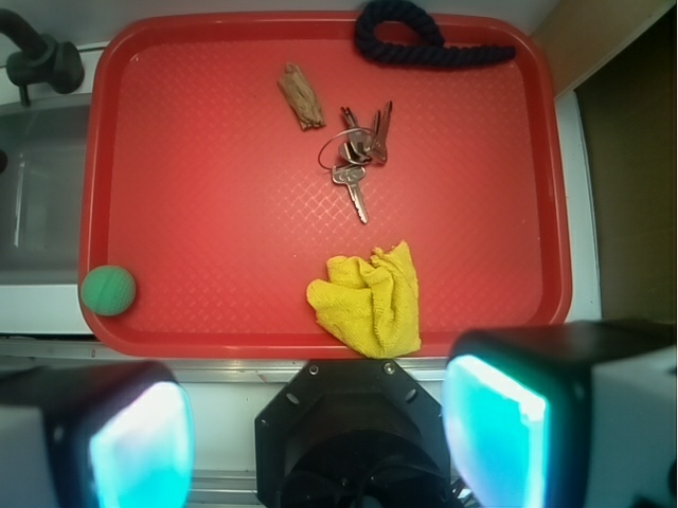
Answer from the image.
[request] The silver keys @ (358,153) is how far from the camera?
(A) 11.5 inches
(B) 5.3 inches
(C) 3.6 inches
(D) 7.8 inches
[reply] (A) 11.5 inches
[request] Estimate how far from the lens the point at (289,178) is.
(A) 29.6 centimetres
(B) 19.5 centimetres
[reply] (A) 29.6 centimetres
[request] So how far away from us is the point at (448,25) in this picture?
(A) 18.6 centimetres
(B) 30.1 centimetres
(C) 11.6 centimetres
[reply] (B) 30.1 centimetres
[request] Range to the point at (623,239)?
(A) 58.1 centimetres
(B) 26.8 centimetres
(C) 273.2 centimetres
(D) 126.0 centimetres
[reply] (B) 26.8 centimetres
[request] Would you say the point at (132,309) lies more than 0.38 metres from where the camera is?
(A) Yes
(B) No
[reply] (B) No
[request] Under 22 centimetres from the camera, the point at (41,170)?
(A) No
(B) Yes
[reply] (A) No
